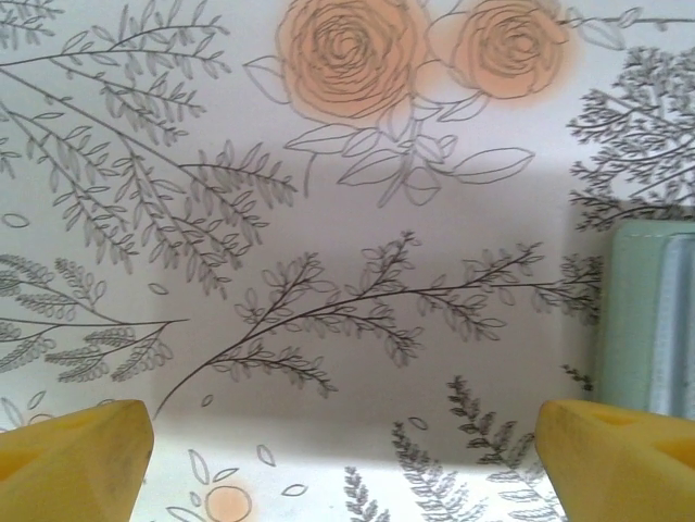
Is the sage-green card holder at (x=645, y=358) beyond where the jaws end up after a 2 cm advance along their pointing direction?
no
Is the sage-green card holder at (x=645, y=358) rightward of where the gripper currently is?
yes
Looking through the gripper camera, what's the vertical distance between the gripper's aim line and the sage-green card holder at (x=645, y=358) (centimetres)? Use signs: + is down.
-0.9
